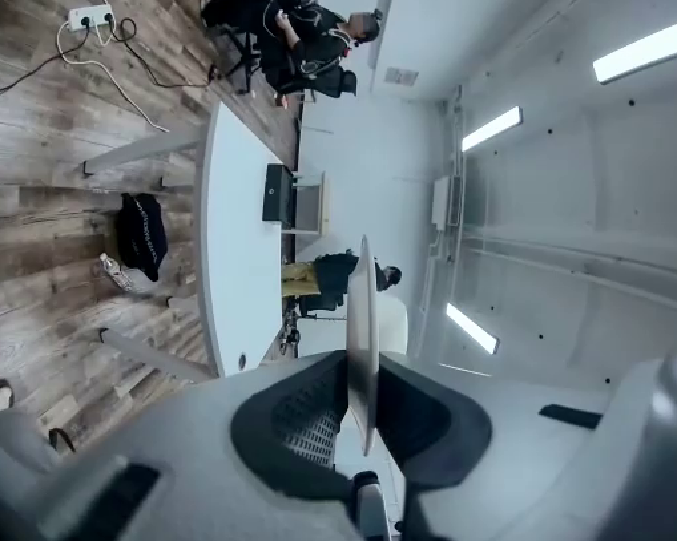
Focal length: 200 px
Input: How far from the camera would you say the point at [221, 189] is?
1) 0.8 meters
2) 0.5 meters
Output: 2)
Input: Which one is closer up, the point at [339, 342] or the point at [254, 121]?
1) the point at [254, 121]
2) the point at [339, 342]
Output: 1)
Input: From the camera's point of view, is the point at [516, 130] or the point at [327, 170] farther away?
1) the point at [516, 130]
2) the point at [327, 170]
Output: 2)
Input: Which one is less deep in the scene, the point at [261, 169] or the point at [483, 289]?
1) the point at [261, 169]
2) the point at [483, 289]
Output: 1)
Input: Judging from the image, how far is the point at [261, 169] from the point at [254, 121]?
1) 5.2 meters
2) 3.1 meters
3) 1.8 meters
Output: 3)
